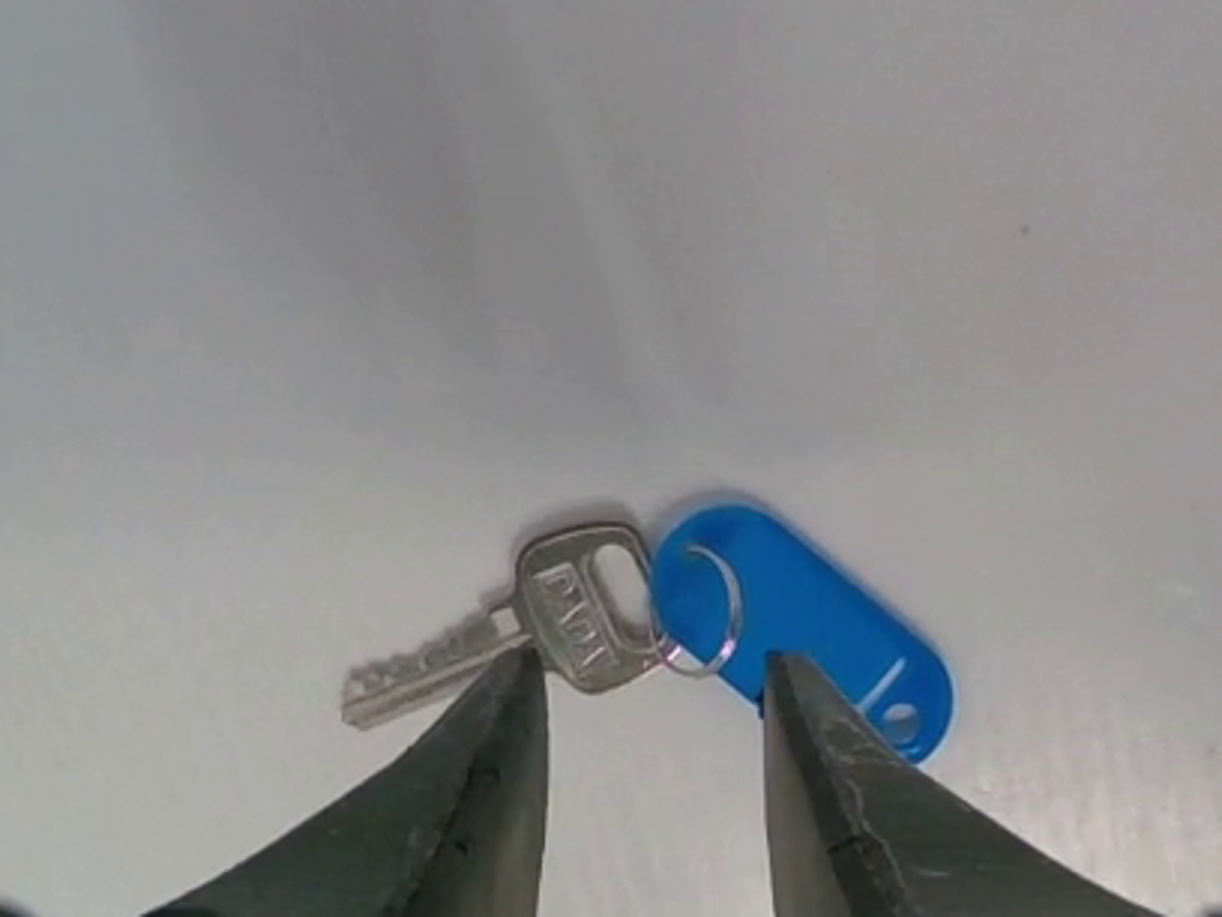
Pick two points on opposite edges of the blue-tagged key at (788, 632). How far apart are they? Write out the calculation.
Real size ≈ 4.9 cm
Opposite edges: (668, 534), (933, 750)
Size in the image = sqrt((933 - 668)^2 + (750 - 534)^2) = 342 px
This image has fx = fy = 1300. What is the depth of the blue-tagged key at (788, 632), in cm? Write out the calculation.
Distance from the camera = focal length * real size / size in the image = 1300 * 4.9 / 342 = 18.6 cm
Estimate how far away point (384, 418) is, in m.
0.182
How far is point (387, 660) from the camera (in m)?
0.191
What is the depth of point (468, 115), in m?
0.170
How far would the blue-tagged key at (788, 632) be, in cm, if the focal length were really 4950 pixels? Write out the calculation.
Distance from the camera = focal length * real size / size in the image = 4950 * 4.9 / 342 = 70.9 cm
